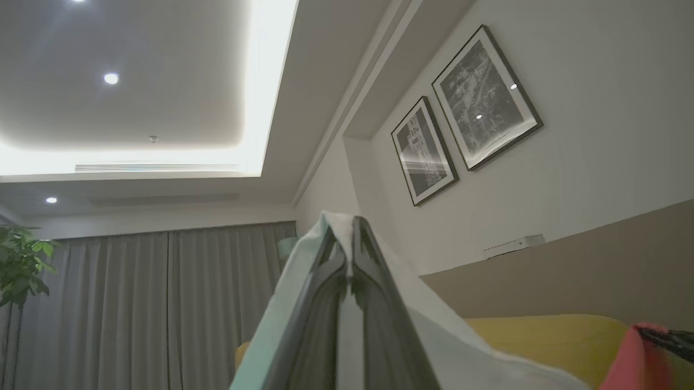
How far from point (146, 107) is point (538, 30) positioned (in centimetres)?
257.3

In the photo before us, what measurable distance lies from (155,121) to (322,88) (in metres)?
1.44

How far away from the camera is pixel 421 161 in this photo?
1.76m

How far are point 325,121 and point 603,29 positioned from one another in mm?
1850

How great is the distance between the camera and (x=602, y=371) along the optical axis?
0.51m

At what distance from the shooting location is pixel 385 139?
2.15 meters

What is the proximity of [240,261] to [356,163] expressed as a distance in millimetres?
2139

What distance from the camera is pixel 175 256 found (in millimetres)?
3108

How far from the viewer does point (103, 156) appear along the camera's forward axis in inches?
95.97

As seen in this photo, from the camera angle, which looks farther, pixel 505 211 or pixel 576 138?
pixel 505 211

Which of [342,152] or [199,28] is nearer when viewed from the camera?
[199,28]

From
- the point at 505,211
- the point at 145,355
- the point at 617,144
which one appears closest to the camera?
the point at 617,144

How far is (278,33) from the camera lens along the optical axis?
174.5cm

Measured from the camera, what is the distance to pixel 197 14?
156.5cm

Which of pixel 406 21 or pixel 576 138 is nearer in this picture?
pixel 576 138

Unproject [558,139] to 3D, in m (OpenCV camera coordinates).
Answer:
(0.865, -0.229, 1.072)

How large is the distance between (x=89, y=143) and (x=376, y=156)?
8.172ft

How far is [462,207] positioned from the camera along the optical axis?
1.51 meters

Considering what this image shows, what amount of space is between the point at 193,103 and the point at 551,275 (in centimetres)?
250.0

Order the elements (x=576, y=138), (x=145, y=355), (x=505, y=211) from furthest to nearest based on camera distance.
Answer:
1. (x=145, y=355)
2. (x=505, y=211)
3. (x=576, y=138)

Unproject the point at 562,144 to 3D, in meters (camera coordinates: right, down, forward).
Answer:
(0.871, -0.207, 1.061)

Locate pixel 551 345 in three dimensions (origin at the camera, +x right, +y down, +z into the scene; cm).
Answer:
(48.9, 35.9, 60.2)

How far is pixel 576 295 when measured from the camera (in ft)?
2.56
